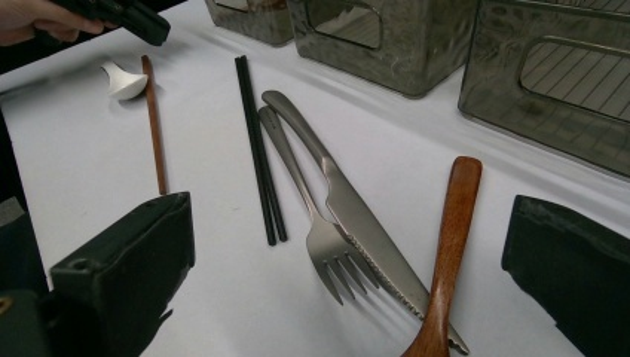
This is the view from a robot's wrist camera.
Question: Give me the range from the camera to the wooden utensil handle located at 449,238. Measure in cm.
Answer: about 15.7 centimeters

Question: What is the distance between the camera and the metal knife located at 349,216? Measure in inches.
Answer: about 7.1 inches

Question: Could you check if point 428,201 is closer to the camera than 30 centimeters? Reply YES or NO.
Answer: YES

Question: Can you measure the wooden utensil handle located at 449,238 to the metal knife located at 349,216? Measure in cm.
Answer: about 5.2 centimeters

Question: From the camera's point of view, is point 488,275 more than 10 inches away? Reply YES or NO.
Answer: NO

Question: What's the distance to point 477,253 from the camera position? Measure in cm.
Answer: about 15.6 centimeters

